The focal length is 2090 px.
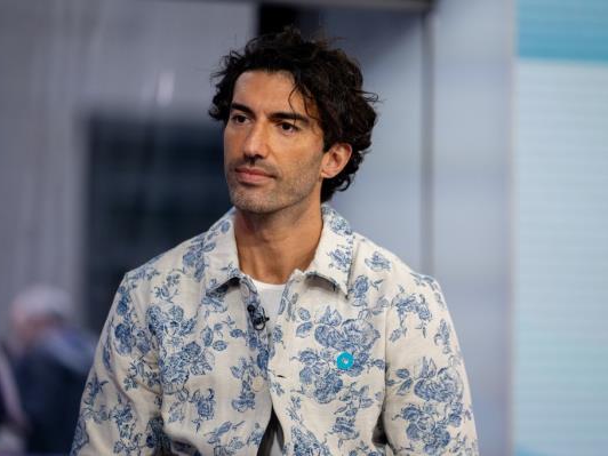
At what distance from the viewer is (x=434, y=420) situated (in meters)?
3.93

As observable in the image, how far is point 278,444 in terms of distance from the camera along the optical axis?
3.97 meters

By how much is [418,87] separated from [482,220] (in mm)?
1140

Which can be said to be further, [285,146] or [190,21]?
[190,21]

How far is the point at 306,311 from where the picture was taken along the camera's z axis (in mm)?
4043

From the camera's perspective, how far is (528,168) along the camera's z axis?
6.41m

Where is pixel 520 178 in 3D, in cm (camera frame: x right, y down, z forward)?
(67, -15, 642)

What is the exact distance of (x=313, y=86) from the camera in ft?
13.7

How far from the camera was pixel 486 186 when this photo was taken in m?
6.72

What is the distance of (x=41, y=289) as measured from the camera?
716 centimetres

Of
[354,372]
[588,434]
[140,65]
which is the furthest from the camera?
[140,65]

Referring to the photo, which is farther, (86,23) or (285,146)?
(86,23)

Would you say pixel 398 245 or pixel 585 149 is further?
pixel 398 245

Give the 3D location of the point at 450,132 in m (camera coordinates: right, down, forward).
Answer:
(0.52, -0.34, 7.33)

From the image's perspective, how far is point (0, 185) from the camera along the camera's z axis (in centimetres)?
714

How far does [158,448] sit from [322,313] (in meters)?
0.44

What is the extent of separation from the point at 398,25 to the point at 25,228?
1.65 m

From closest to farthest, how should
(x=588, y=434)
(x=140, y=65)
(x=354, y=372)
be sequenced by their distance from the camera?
(x=354, y=372) → (x=588, y=434) → (x=140, y=65)

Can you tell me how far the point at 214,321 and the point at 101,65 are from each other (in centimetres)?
340

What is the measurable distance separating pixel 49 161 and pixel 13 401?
0.84 metres

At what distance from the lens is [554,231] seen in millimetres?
6347

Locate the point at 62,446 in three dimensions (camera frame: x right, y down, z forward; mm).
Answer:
(-832, 752, 7177)

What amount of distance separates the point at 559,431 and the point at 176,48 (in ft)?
6.84
